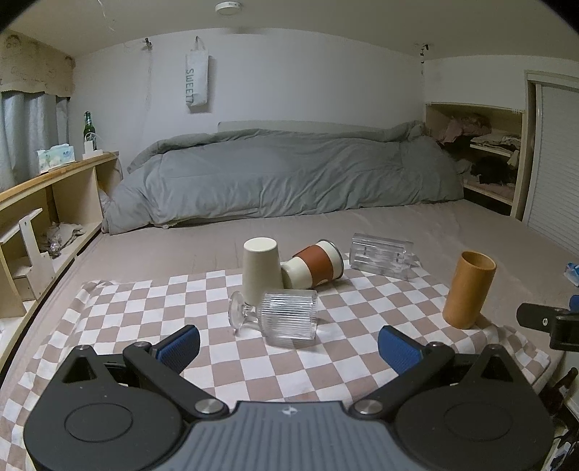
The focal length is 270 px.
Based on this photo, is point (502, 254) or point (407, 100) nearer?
point (502, 254)

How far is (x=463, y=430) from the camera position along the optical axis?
4.4 cm

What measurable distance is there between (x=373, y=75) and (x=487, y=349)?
1.802 m

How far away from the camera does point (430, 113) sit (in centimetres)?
150.9

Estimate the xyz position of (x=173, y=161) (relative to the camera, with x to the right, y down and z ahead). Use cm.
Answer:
(-50.5, -44.9, 104.6)

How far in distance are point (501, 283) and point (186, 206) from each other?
1.138 metres

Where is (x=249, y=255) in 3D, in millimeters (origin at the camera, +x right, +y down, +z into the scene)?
(-62, -14, 428)

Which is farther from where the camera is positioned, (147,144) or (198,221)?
(147,144)

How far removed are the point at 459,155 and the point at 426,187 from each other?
56.9cm

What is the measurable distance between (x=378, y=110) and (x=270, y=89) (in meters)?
0.698

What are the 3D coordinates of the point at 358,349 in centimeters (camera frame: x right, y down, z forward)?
(10.1, 12.3, 36.8)

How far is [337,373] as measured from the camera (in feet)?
1.086

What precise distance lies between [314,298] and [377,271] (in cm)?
23.7

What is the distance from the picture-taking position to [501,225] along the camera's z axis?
101.7cm

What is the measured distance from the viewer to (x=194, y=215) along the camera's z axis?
1.007 metres

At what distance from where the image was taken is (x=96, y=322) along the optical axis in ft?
1.284

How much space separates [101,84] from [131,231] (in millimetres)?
906

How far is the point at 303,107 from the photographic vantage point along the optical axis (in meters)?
1.342

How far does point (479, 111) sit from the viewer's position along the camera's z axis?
3.986 feet

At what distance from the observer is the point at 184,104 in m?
1.153

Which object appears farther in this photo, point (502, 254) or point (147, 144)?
point (147, 144)

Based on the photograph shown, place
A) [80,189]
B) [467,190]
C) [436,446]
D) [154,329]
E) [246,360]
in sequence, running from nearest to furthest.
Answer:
[436,446] → [246,360] → [154,329] → [80,189] → [467,190]

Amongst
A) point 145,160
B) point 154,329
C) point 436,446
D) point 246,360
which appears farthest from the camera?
point 145,160
